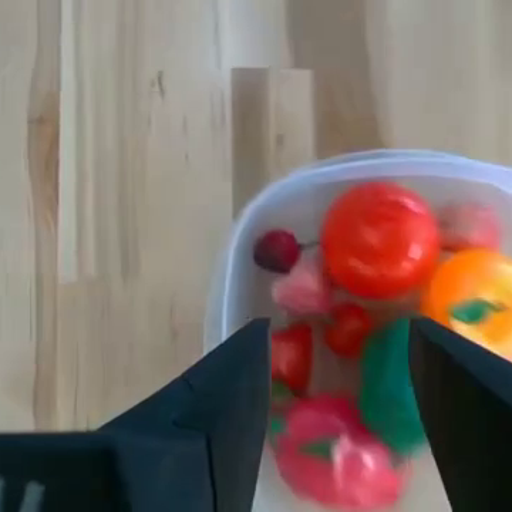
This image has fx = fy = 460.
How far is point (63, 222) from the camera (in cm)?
22.1
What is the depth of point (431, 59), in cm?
24.7
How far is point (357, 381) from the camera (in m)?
0.20
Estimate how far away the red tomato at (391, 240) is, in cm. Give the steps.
True size: about 5.0 cm
Opposite edges: (322, 240), (438, 240)
Size in the image = 438 - 322 = 116 px
Distance = focal length * true size / size in the image = 460 * 5.0 / 116 = 19.8 cm
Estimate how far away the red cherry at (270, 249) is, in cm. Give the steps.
True size: about 2.2 cm
Opposite edges: (254, 245), (299, 256)
Size in the image = sqrt((299 - 254)^2 + (256 - 245)^2) = 46 px
Distance = focal length * true size / size in the image = 460 * 2.2 / 46 = 22.0 cm
